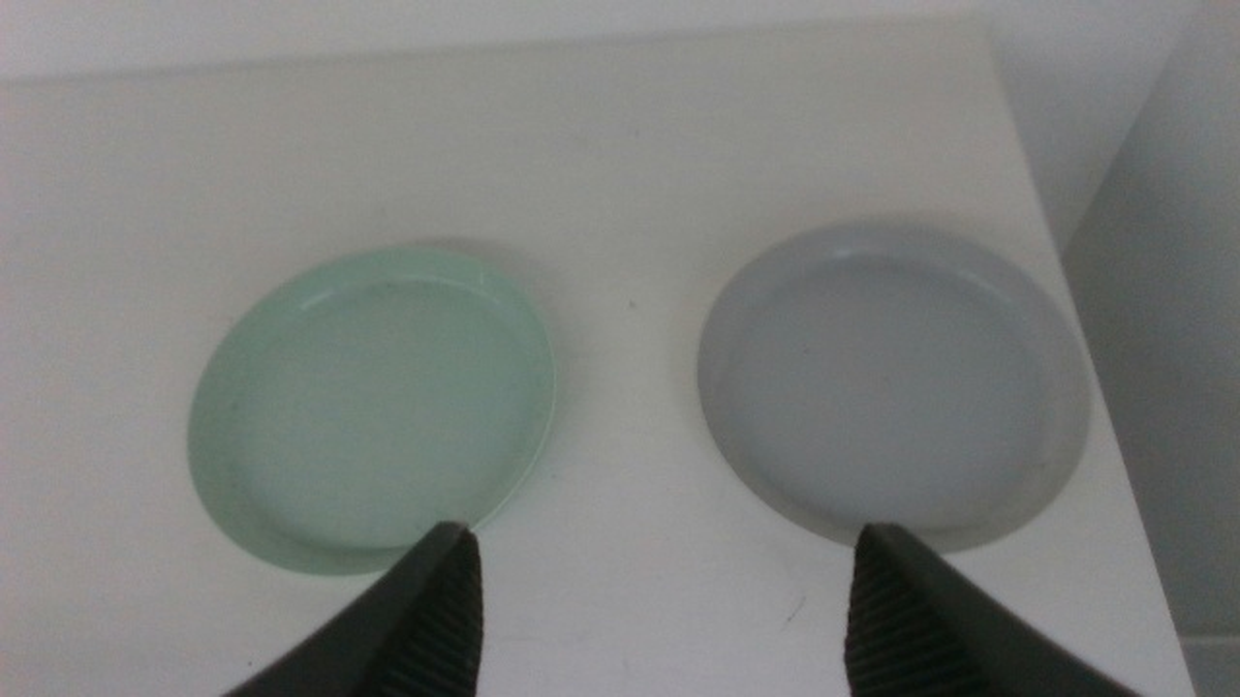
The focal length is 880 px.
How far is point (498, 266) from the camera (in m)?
0.50
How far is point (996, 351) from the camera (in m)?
0.44
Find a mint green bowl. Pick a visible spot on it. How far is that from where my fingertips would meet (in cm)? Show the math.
Where the fingertips would meet: at (669, 580), depth ≈ 11.9 cm
Mint green bowl: at (376, 395), depth ≈ 46.3 cm
Ahead = object depth − fingertip depth = 46.3 − 11.9 = 34.4 cm
Right of the fingertips ≈ -13.5 cm
Down from the fingertips ≈ -0.6 cm
Total distance = √(ahead² + right² + down²) = √(34.4² + (-13.5)² + (-0.6)²) = 37.0 cm
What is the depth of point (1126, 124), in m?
0.67
